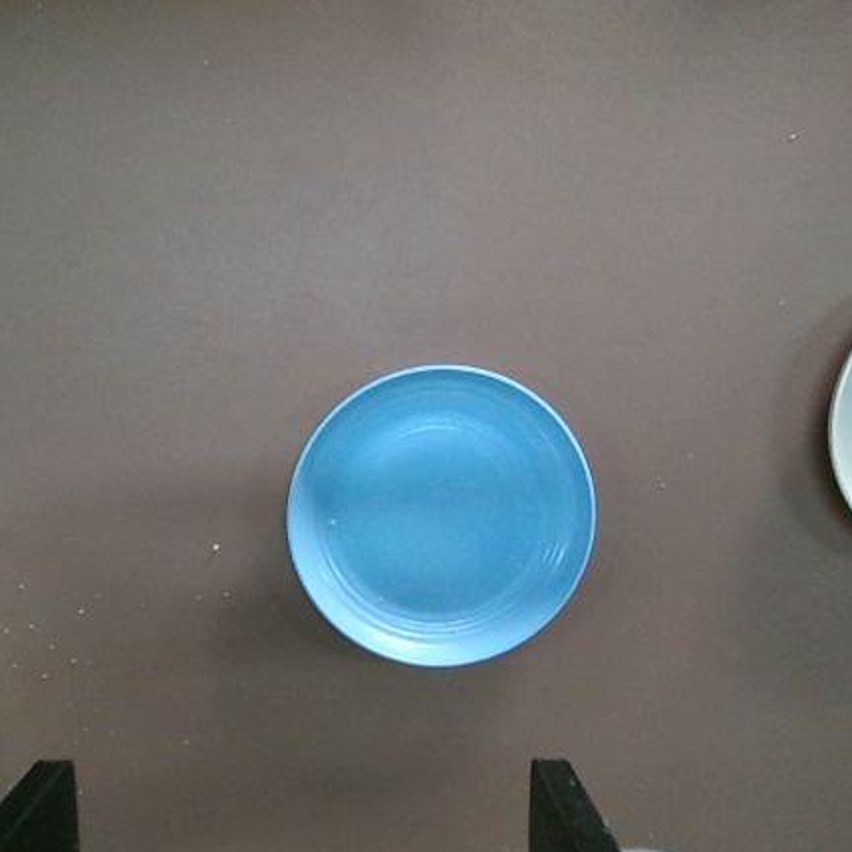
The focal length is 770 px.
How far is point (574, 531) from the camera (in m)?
0.503
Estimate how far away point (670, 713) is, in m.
0.549
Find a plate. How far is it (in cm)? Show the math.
Pixel: (441, 507)
Edges: (288, 515), (594, 515)
Span in pixels = 594 − 288 = 306 px
Physical span ≈ 19.8 cm
Depth = focal length × physical span ÷ span in pixels = 770 × 19.8 ÷ 306 = 49.8 cm
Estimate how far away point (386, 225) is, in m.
0.488
